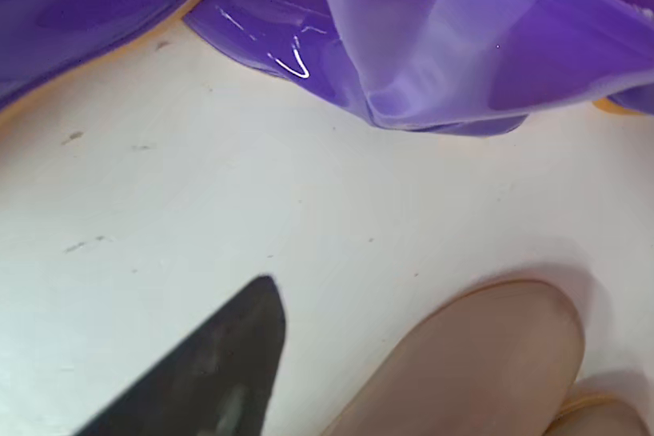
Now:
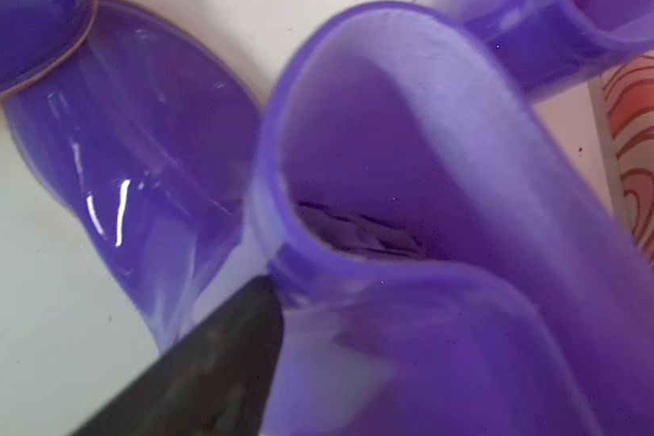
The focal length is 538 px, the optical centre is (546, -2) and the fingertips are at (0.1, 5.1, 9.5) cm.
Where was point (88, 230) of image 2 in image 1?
[287, 77]
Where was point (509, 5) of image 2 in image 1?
out of view
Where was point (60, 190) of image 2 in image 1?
[257, 63]
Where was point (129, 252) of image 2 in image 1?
[316, 76]
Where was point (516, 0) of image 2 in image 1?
out of view
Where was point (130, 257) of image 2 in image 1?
[319, 78]
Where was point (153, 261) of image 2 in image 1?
[332, 72]
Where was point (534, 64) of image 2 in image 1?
out of view
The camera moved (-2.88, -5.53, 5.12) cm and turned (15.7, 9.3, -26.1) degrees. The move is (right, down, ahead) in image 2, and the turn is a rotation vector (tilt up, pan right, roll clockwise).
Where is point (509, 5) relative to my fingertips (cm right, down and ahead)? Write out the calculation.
Match in image 1: out of view, so can't triangulate
Depth by eye ≈ 15.8 cm
Right of the camera = (x − centre x) × depth / focal length = (509 − 546) × 15.8 / 538 = -1.1 cm
Down from the camera = (y − centre y) × depth / focal length = (5 − (-2)) × 15.8 / 538 = 0.2 cm
From the fingertips = (right, down, depth) − fingertips = (-1.1, 0.2, 15.8) − (0.1, 5.1, 9.5) = (-1.2, -4.9, 6.3) cm
Between the fingers? no
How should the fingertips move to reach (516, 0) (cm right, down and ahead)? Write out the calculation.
Match in image 1: out of view, so can't triangulate
Depth by eye ≈ 15.5 cm
Right of the camera = (x − centre x) × depth / focal length = (516 − 546) × 15.5 / 538 = -0.9 cm
Down from the camera = (y − centre y) × depth / focal length = (0 − (-2)) × 15.5 / 538 = 0.1 cm
From the fingertips = (right, down, depth) − fingertips = (-0.9, 0.1, 15.5) − (0.1, 5.1, 9.5) = (-1.0, -5.0, 6.0) cm
Between the fingers? no
